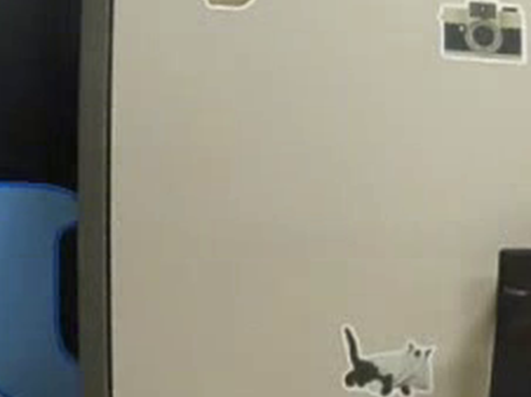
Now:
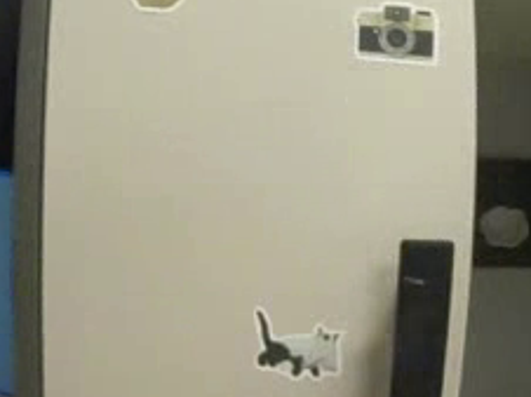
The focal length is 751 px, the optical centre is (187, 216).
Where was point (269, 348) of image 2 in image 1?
[357, 367]
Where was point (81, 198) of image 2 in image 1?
[151, 206]
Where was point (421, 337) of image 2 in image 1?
[520, 350]
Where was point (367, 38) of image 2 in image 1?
[453, 36]
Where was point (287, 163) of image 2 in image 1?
[374, 169]
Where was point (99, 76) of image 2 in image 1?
[170, 78]
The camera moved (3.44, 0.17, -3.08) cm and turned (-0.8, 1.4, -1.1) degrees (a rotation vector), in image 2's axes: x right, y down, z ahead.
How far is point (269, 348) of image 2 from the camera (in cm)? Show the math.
Match in image 1: (357, 367)
Lens distortion: too large to triangulate
Depth ≈ 44.2 cm
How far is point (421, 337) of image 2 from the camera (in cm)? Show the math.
Match in image 1: (520, 350)
Lens distortion: too large to triangulate
Depth ≈ 39.8 cm
